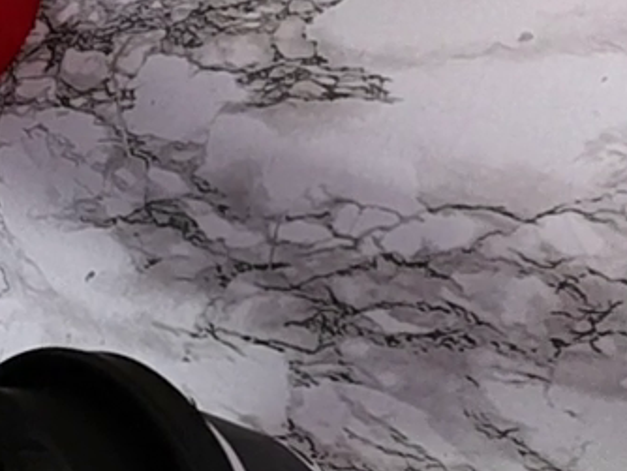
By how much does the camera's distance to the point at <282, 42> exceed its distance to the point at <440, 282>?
0.056 m
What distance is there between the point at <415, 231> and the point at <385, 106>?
0.052 m
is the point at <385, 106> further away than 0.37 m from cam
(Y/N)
N
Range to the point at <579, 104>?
0.213 m
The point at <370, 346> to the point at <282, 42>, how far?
0.134 m
